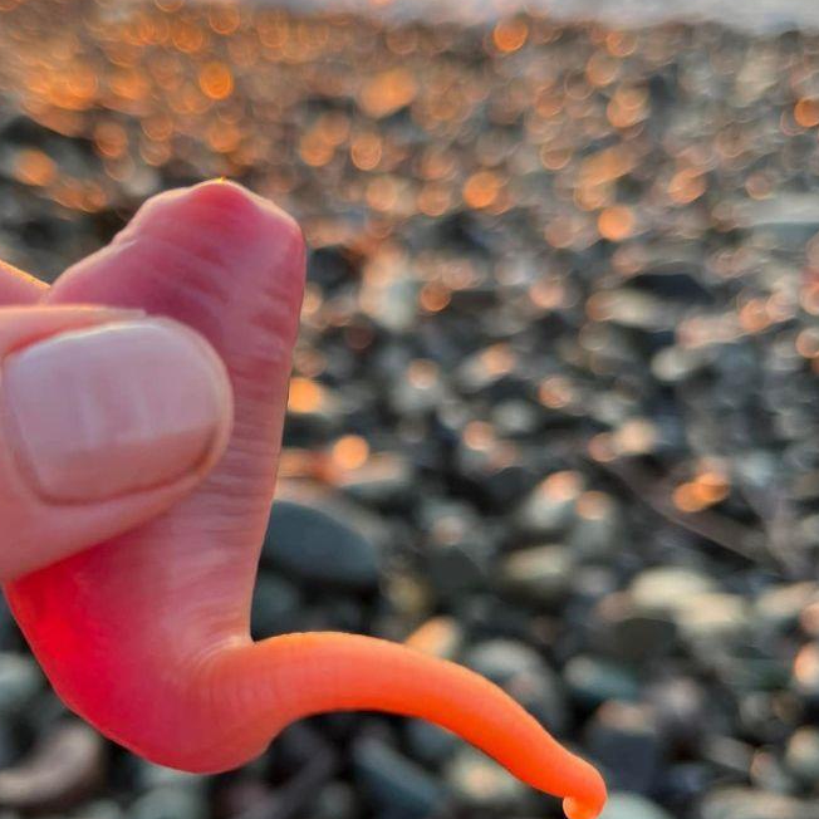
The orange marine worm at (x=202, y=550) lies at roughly 9.6 centimeters from the camera.
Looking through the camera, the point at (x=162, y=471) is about 9.1 centimeters away.
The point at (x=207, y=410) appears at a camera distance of 9.0 centimeters.
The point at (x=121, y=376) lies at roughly 8.9 centimeters from the camera.
